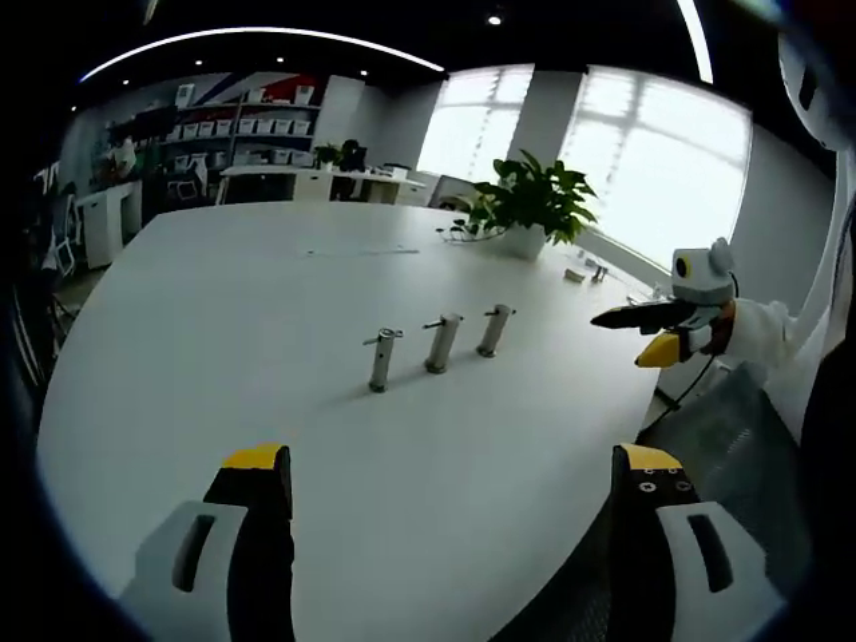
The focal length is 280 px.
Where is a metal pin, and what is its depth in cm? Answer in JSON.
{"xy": [500, 313], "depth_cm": 32.9}
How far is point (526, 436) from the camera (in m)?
0.253
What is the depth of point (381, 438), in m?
0.214
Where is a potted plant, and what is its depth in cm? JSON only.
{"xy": [537, 201], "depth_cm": 79.3}
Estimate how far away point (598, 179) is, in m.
2.049
